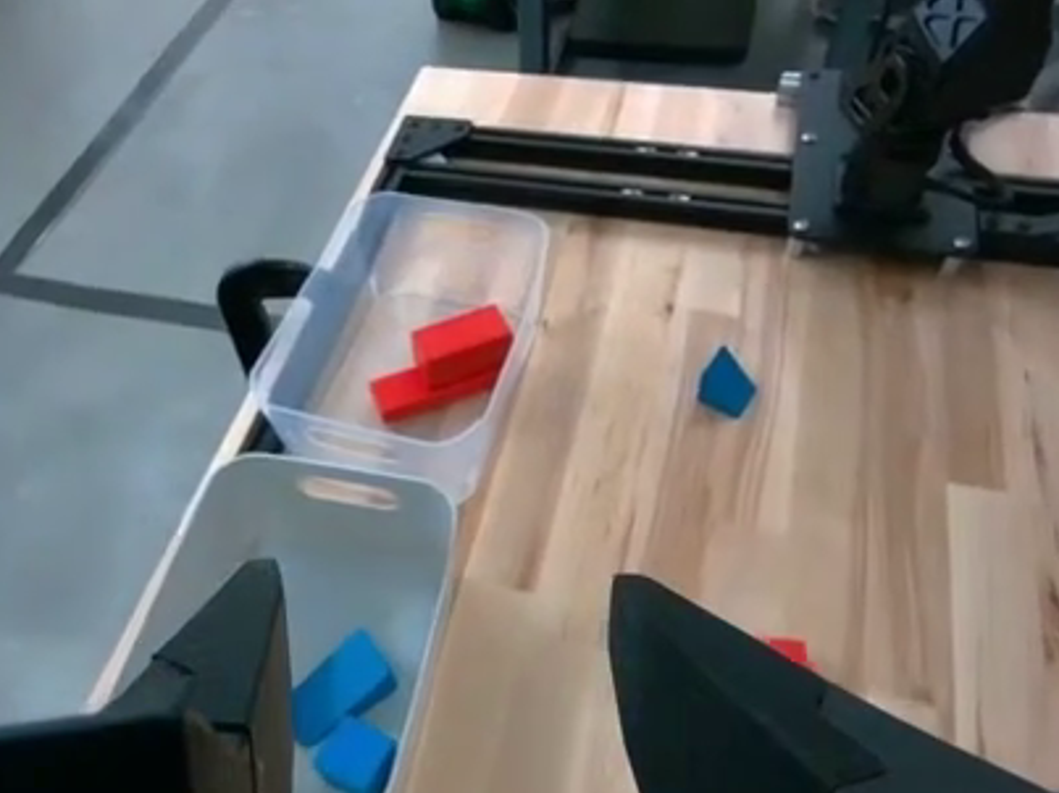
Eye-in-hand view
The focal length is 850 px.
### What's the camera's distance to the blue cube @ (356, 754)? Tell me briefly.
The blue cube @ (356, 754) sits about 0.418 m away.

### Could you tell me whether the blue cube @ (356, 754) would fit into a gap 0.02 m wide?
no

